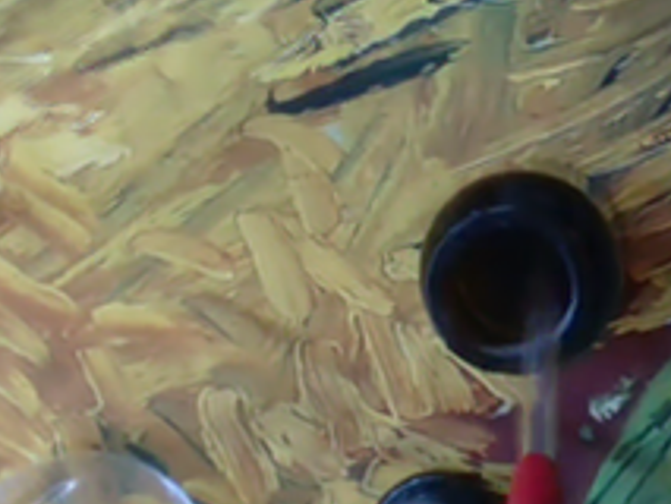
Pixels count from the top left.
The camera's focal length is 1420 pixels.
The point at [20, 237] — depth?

48.1 centimeters or so.

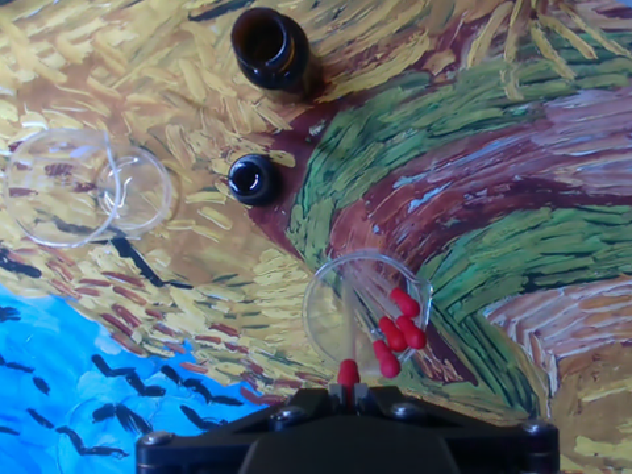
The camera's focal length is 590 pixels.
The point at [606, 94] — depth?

47.0 centimeters or so.

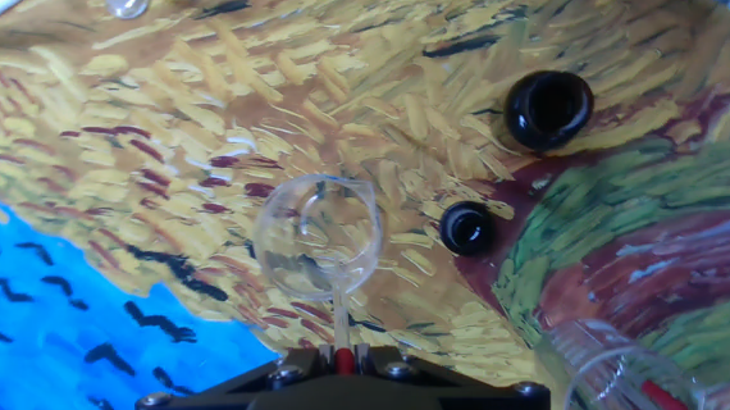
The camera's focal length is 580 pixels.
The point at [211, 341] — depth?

49.7 centimeters or so.

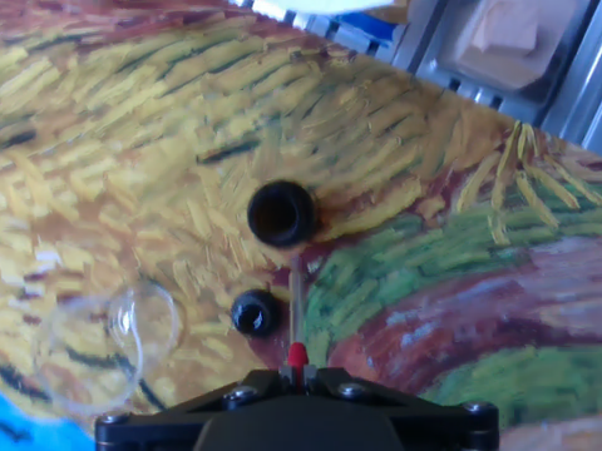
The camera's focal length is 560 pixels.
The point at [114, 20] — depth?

51.6 centimeters or so.

